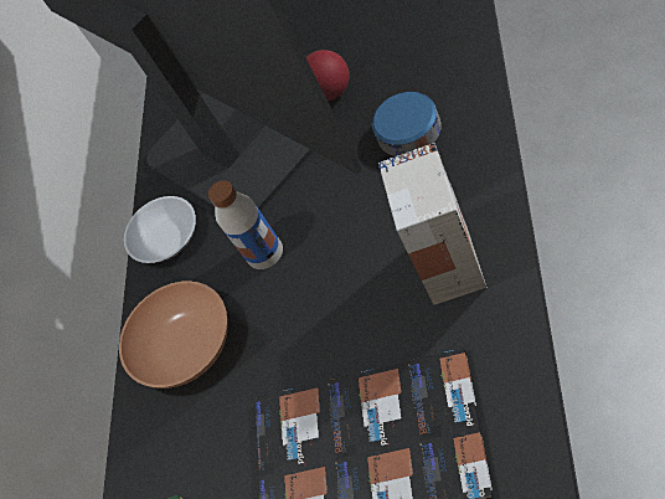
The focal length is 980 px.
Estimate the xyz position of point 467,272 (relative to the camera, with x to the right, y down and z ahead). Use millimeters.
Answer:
(149, 25, 1077)

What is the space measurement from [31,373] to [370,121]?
57.7cm

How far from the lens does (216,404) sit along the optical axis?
3.758 feet

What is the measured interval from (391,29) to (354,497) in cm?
67.4

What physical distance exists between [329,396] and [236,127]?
44.7 centimetres

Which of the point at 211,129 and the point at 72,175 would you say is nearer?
the point at 211,129

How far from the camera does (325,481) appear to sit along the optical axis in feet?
3.405

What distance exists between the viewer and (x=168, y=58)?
45.83 inches

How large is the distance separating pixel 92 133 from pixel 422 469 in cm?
92.8

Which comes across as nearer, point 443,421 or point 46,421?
point 443,421

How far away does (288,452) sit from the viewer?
3.509ft

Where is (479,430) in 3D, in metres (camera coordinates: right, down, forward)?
(0.152, 0.187, 1.012)

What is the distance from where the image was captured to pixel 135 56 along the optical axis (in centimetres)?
118.6

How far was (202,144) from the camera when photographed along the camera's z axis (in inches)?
51.54

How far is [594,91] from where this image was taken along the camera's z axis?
6.498ft

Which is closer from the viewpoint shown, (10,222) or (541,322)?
(541,322)

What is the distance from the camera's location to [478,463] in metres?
0.994
